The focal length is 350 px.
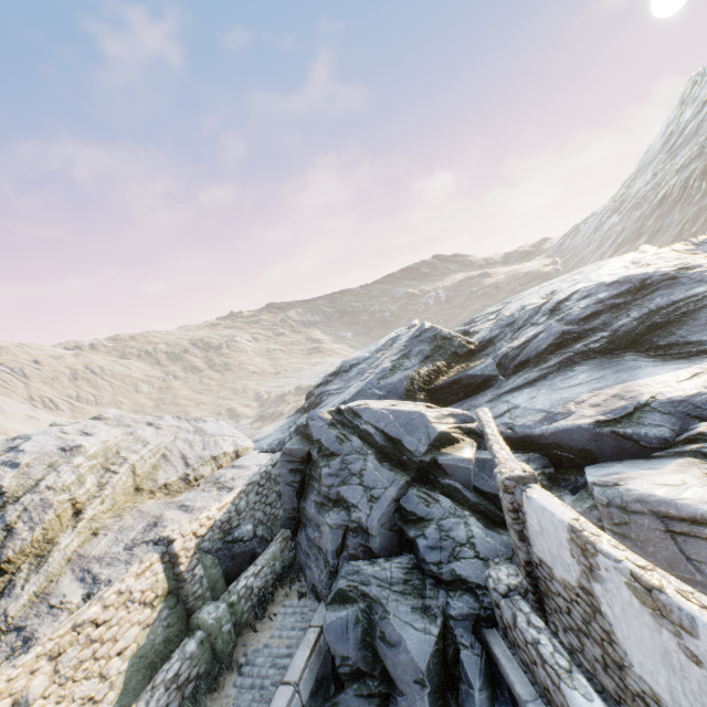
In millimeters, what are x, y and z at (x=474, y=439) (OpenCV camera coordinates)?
(3997, 2829, 11680)

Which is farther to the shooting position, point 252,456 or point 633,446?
point 252,456

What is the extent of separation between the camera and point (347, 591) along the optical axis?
873 centimetres

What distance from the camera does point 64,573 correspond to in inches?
406

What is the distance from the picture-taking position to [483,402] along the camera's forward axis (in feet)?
48.9

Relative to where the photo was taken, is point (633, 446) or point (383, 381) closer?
point (633, 446)

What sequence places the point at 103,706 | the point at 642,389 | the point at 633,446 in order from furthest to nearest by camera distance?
the point at 642,389
the point at 633,446
the point at 103,706

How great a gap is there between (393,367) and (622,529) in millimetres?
10101

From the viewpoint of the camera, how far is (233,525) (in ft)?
37.5

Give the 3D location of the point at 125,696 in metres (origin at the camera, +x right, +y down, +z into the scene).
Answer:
(-4.83, 7.27, 7.49)

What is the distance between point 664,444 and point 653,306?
24.9 feet

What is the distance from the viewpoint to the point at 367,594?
328 inches

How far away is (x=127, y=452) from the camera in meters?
16.1

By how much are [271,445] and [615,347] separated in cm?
1586

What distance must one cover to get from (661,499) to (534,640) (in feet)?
12.0

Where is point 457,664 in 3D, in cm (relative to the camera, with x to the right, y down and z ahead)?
(225, 670, 762)

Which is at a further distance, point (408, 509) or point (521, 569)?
point (408, 509)

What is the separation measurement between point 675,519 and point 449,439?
17.7 ft

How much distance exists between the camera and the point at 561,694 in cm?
543

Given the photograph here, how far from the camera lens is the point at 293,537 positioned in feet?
41.8

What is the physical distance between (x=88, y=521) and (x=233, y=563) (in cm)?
562

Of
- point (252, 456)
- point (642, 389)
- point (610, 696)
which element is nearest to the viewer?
point (610, 696)

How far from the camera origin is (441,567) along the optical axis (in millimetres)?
8375
